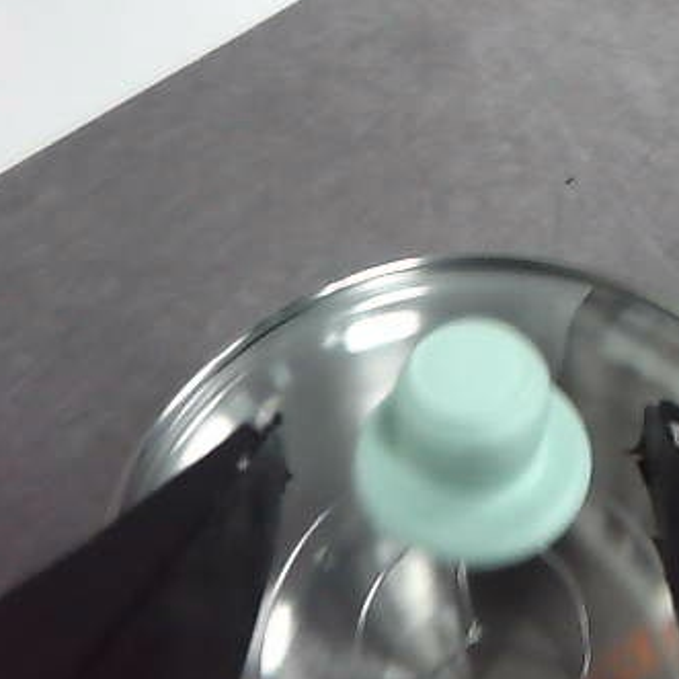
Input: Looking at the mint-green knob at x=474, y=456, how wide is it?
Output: Approx. 1.8in.
